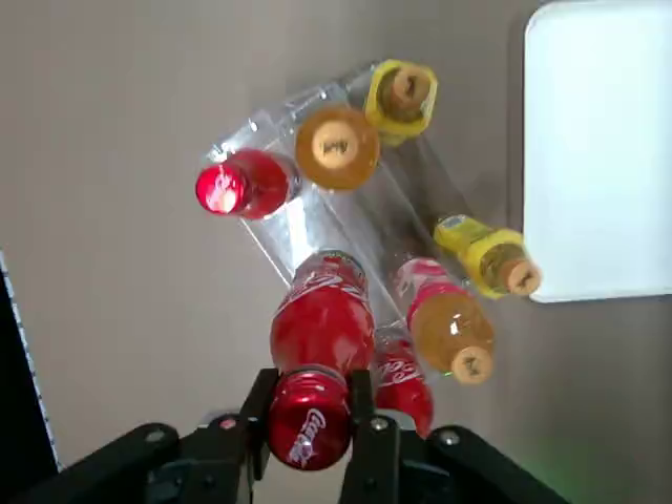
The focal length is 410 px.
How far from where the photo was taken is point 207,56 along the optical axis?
1.693 feet

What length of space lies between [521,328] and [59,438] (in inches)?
28.72

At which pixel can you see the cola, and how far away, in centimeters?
(320, 331), 17.3 centimeters

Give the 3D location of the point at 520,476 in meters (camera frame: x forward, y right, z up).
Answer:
(0.087, 0.039, -0.047)

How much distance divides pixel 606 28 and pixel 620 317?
15.09 inches

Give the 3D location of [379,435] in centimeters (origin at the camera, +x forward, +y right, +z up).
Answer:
(10.3, 1.1, -4.5)

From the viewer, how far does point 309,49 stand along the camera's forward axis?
0.512m

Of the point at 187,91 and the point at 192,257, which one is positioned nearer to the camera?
the point at 187,91

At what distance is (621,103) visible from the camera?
0.516 metres

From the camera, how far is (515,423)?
617 millimetres

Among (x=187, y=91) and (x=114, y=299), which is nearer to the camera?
(x=187, y=91)

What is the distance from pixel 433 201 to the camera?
54.9 centimetres

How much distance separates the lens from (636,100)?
515 millimetres

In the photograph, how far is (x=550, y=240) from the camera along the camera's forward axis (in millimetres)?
555

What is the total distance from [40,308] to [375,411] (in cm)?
65.2

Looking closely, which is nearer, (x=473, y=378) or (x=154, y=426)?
(x=154, y=426)

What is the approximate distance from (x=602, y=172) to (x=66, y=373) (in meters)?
0.817

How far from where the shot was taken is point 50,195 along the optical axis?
556 millimetres
